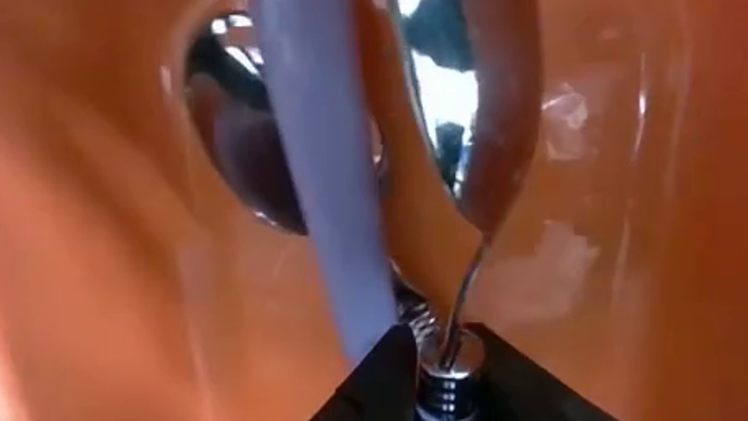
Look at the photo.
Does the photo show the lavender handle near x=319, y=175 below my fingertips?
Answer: No
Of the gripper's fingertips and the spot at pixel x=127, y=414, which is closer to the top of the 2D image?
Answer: The gripper's fingertips
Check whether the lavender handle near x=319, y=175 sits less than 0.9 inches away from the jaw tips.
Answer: No
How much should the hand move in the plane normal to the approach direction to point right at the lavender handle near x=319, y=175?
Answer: 1.0 inches to the left and 1.3 inches up
